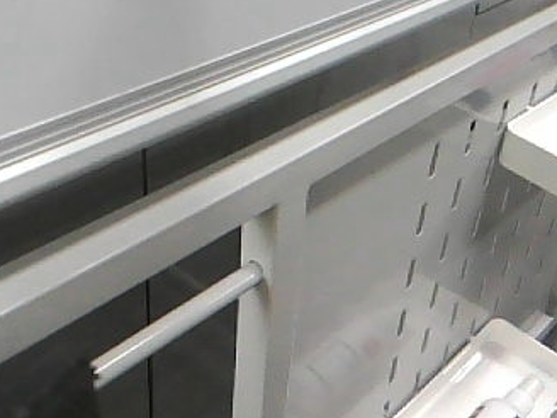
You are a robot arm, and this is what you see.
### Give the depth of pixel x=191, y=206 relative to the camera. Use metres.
0.309

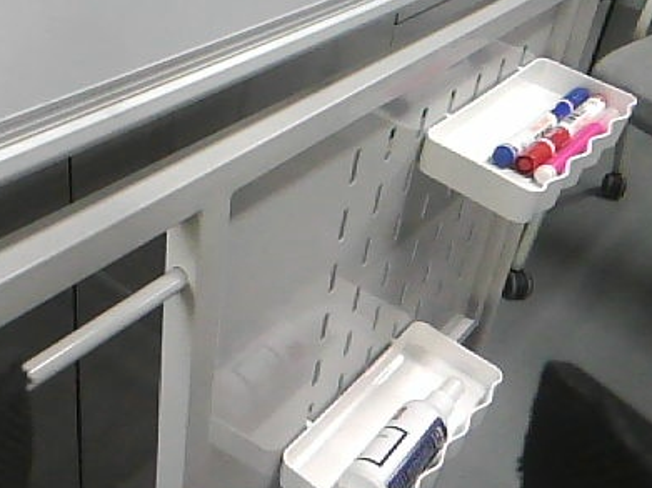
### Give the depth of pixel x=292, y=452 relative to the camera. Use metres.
0.599

